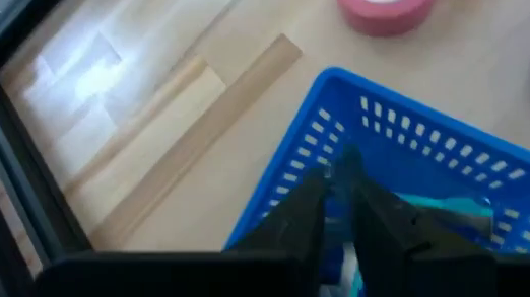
Moving forward 40 millimeters along where it's aimed, does the hand stay short of the blue basket seen at column 436, row 160? Yes or no? yes
how far sideways is the blue basket seen at column 436, row 160 from the tool tip
A rough figure will do. Tell me briefly. Just about 69 millimeters to the right.
